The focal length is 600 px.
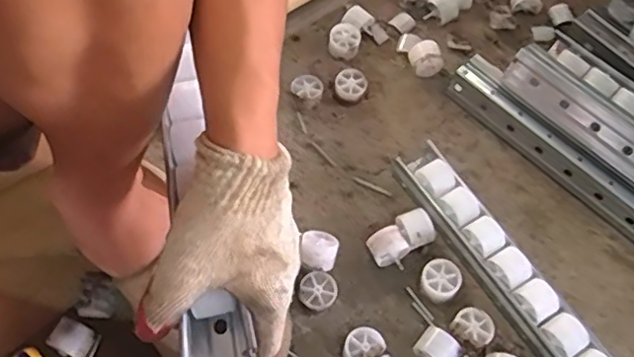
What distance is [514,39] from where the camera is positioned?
712 mm

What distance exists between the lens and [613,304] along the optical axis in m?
0.56

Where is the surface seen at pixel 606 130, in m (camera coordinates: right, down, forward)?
(0.278, -0.046, 0.572)

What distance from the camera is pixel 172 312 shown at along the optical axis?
0.35 m

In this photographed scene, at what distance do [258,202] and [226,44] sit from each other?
92 millimetres

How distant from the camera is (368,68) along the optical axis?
0.69 meters

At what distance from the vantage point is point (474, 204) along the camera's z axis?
56.5 cm

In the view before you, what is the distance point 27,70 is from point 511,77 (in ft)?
1.54

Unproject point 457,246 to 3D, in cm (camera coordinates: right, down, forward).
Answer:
(13.4, 6.4, 56.7)

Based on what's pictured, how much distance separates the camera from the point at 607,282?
0.57 metres

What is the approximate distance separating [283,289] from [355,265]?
21.4 cm

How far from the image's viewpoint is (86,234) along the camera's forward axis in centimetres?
47.0

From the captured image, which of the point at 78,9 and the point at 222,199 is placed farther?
the point at 222,199

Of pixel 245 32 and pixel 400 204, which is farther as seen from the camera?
pixel 400 204

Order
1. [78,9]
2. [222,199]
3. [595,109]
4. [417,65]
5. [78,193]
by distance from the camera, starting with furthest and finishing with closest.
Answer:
[417,65]
[595,109]
[78,193]
[222,199]
[78,9]

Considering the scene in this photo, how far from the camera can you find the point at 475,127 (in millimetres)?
654

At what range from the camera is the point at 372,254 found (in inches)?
21.88

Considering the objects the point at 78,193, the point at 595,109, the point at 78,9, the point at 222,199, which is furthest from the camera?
the point at 595,109

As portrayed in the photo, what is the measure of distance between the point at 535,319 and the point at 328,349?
0.18 meters

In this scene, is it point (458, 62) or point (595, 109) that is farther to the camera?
point (458, 62)

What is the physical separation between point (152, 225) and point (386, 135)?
10.94 inches

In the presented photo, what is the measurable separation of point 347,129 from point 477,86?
14.5 centimetres

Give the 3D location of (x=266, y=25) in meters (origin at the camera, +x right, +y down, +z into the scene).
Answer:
(-0.028, -0.086, 0.334)
